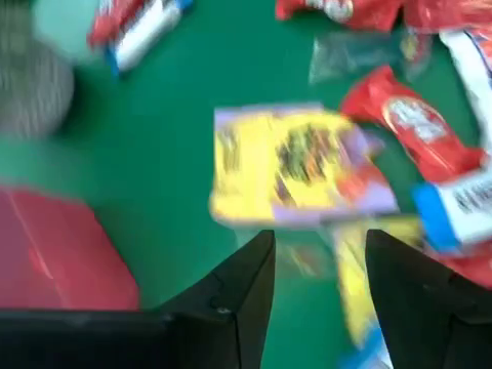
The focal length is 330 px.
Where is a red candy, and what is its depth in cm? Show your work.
Pixel: (380, 100)
Opposite edges: (358, 83), (460, 173)
Size in the image = sqrt((460 - 358)^2 + (173 - 83)^2) = 136 px
Actual size ≈ 7.8 cm
Distance from the camera = focal length * actual size / size in the image = 330 * 7.8 / 136 = 18.9 cm
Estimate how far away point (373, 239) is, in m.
0.097
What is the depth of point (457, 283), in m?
0.067
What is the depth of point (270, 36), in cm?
24.2
